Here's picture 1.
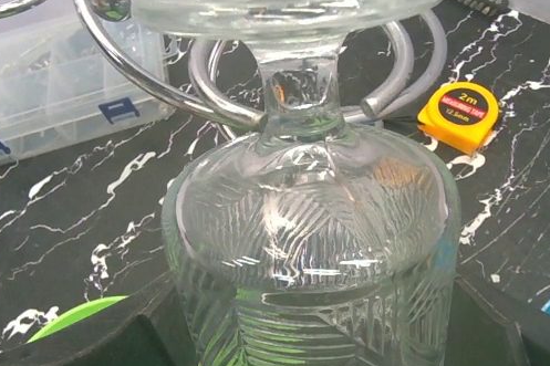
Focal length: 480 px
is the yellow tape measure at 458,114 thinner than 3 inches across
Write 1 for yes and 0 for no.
1

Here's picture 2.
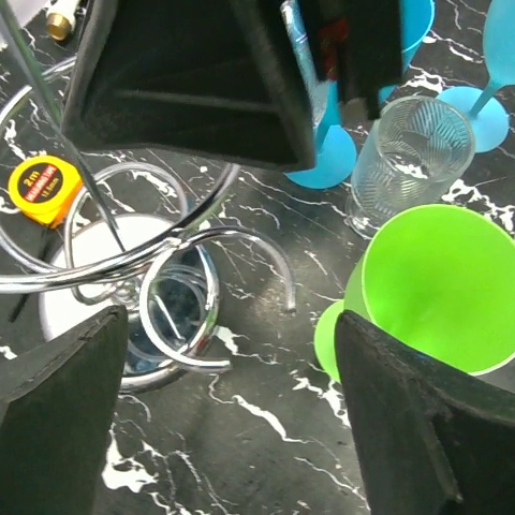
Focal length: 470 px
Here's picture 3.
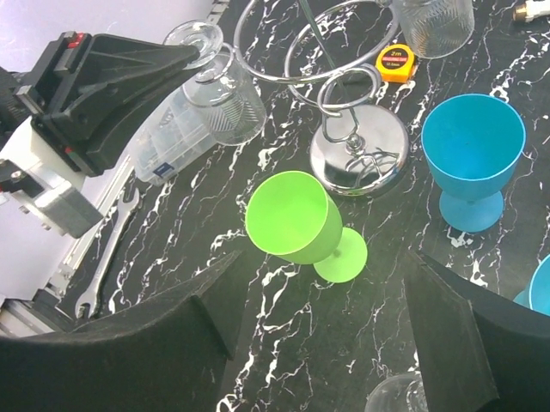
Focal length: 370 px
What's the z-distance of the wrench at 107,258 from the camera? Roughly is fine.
24 inches

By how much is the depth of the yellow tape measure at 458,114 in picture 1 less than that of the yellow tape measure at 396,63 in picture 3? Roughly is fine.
6 inches

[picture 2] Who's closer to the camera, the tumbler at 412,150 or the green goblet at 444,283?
The green goblet

